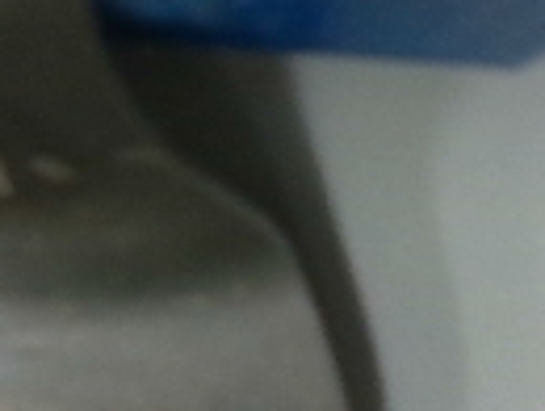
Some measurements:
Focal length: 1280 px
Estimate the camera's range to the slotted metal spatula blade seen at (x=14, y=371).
7.8cm.
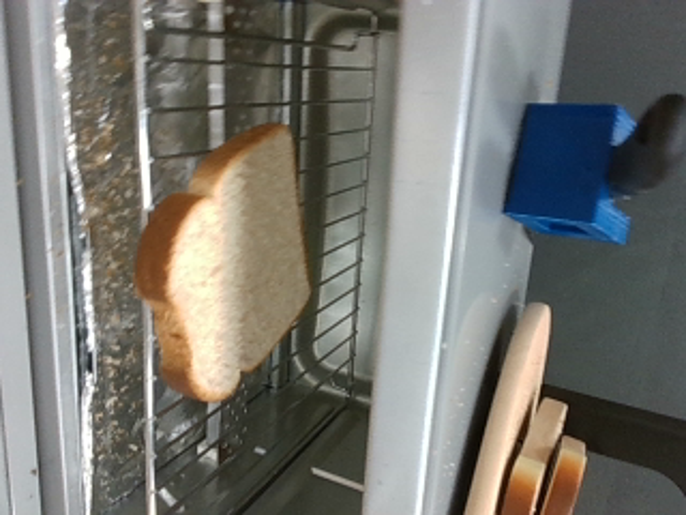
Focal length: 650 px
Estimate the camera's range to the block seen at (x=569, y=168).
27.5cm.
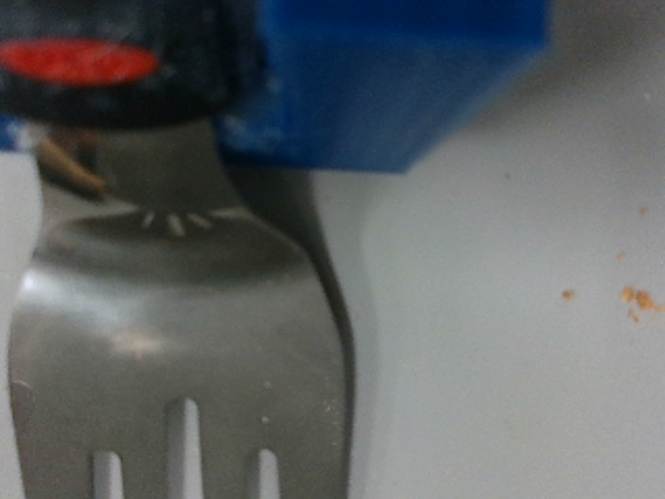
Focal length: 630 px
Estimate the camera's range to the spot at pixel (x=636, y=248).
8.3cm.
